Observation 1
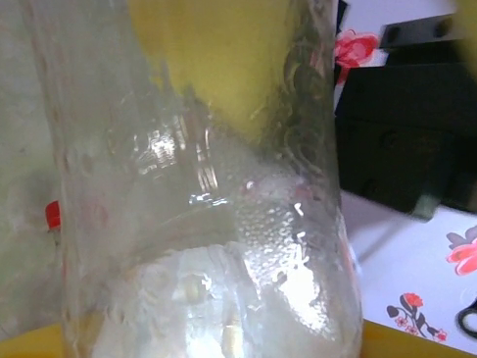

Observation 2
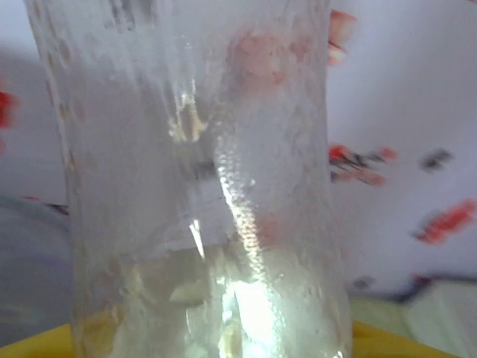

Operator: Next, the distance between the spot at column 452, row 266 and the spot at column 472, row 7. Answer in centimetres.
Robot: 56.1
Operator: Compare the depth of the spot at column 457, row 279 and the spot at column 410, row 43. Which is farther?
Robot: spot at column 457, row 279
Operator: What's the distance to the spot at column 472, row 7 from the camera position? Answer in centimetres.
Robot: 40.9
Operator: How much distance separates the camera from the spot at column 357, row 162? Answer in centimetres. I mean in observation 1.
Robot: 12.8
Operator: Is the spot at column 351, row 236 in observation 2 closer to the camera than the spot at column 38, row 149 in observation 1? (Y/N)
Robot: N
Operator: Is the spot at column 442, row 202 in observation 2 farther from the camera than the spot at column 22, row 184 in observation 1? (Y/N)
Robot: Y
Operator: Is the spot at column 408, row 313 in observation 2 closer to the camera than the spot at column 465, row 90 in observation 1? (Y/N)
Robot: N
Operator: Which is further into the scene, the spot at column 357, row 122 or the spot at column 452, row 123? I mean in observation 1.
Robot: spot at column 357, row 122
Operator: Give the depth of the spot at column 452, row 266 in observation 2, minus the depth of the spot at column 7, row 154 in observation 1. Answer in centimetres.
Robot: 53.7
